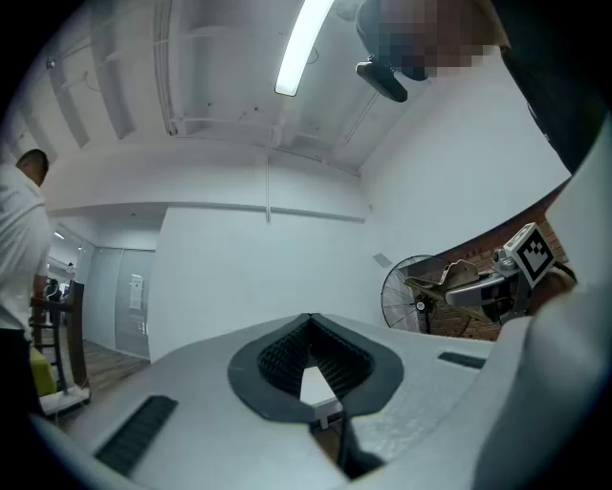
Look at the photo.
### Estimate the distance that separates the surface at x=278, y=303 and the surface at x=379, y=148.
The distance is about 2.44 meters.

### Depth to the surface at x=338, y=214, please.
The depth is 1.67 meters.

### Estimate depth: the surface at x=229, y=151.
Close to 1.51 meters.

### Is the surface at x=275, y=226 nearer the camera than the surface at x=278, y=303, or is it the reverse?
The surface at x=278, y=303 is nearer the lens.

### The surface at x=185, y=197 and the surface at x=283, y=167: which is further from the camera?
The surface at x=283, y=167 is further.

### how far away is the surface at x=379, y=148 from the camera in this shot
About 1.81 meters from the camera.

